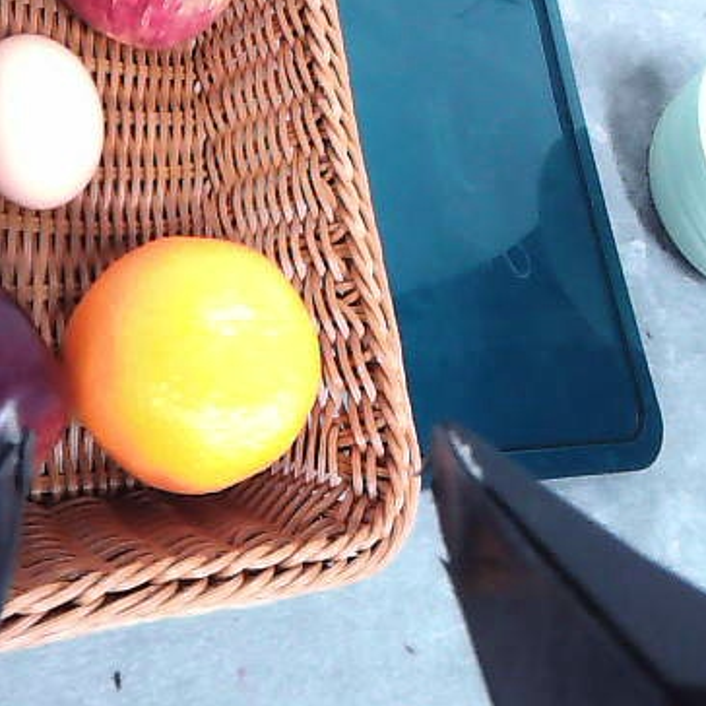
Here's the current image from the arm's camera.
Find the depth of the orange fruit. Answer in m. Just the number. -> 0.24
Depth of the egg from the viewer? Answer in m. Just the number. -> 0.27
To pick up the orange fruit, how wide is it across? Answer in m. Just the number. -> 0.07
